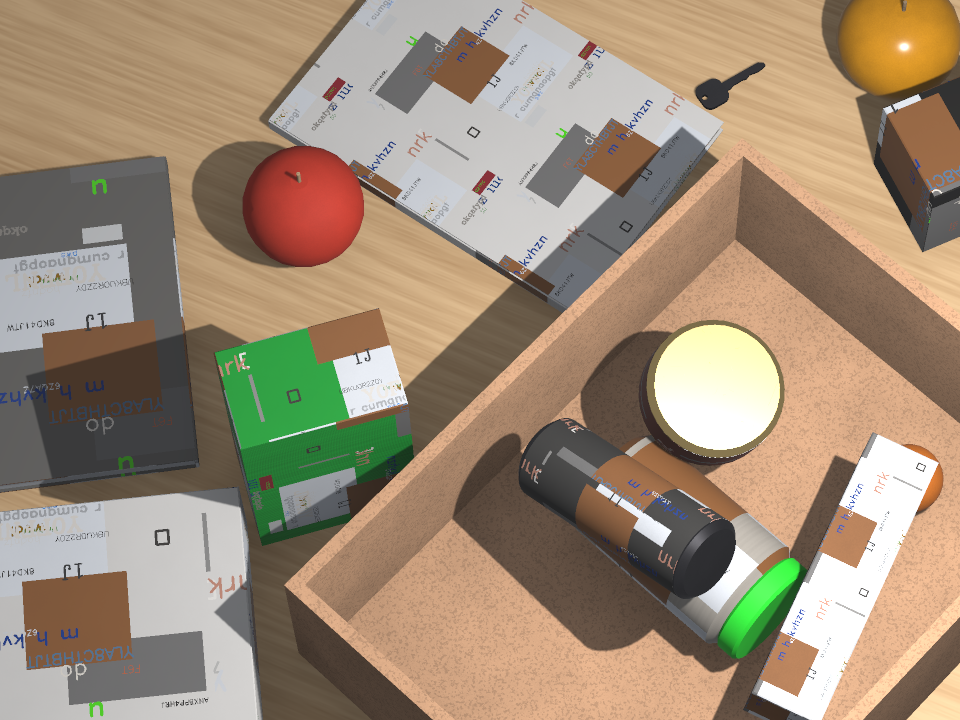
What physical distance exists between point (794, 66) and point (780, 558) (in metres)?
0.377

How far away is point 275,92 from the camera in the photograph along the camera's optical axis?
2.333 m

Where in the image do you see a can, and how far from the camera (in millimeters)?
[627,508], 2059 millimeters

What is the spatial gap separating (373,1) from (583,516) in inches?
17.49

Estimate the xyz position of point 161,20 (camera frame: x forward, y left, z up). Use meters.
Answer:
(2.357, 0.212, 0.226)

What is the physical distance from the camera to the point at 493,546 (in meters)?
2.196

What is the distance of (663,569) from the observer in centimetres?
204.4

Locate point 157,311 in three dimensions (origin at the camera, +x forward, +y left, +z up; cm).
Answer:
(225.6, 20.6, 3.1)

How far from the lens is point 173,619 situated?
2.120 m

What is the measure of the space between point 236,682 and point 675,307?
0.384 m

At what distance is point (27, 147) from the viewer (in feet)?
7.613

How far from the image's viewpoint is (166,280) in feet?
7.430

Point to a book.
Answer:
(500,134)

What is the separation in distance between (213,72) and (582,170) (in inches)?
10.10

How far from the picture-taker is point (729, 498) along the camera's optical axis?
2.144 meters

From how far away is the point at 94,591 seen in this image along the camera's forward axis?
212.8 centimetres

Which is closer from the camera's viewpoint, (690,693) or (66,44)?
(690,693)

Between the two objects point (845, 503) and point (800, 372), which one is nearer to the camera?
point (845, 503)

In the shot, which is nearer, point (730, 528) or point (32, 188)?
point (730, 528)
